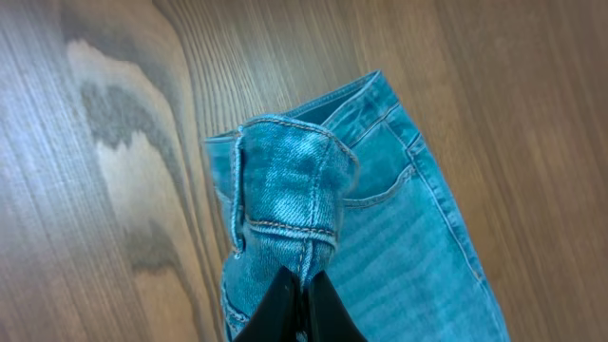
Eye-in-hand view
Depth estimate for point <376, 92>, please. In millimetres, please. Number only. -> 327
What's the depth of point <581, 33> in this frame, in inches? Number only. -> 15
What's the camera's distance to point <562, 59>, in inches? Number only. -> 15
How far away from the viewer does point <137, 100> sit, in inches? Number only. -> 11
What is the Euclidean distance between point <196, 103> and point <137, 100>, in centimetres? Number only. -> 5
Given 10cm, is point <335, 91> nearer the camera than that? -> No.
